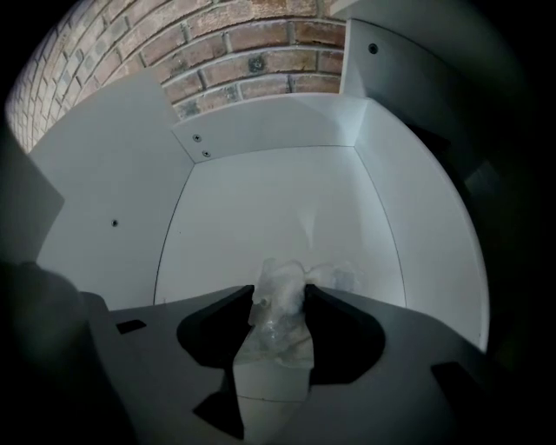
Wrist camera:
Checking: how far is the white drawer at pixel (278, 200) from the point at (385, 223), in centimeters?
The straight-line distance between the white drawer at pixel (278, 200) and the point at (385, 223) is 13.2 centimeters.

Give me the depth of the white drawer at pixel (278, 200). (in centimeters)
The distance from the camera to the white drawer at pixel (278, 200) is 15.9 centimeters.

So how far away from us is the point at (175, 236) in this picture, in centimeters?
The depth at the point at (175, 236) is 16.0 centimeters.

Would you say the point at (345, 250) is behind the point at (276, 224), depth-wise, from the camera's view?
no

